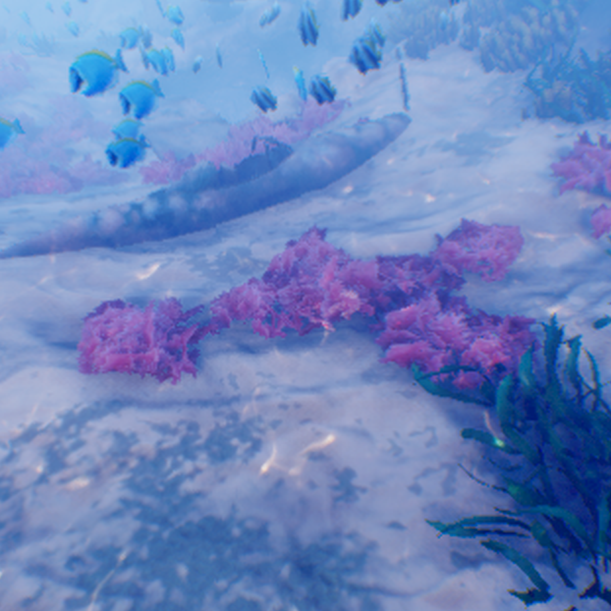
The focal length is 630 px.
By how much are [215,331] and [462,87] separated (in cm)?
931

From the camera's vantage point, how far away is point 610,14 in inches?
538

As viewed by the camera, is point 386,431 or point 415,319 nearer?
point 386,431

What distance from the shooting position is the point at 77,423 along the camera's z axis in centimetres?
640

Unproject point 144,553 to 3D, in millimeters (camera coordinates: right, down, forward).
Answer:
(-1421, 2163, 5311)

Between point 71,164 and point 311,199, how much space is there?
10.2 meters

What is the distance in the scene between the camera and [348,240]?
9.86 m

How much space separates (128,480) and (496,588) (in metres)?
3.33

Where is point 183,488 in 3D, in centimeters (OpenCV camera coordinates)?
(-118, 175, 587)

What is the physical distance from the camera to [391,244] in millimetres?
9620

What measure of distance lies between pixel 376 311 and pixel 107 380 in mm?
3452

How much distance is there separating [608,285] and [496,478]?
3176mm

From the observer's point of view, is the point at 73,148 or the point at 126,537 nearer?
the point at 126,537

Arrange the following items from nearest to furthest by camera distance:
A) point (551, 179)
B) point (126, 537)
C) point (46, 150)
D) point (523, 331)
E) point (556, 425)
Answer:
point (126, 537)
point (556, 425)
point (523, 331)
point (551, 179)
point (46, 150)

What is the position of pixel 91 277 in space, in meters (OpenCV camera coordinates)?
(-3.12, -0.40, 8.80)

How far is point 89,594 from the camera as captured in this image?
4981 millimetres

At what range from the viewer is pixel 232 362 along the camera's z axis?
730 centimetres

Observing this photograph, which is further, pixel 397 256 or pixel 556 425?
pixel 397 256

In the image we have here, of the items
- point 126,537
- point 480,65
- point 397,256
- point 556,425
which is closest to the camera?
point 126,537

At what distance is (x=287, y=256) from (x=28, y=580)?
4995 millimetres

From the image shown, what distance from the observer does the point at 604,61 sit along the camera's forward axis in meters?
12.2

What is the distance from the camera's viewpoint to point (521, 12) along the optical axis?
1389cm

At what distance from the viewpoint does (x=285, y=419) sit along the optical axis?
664 cm
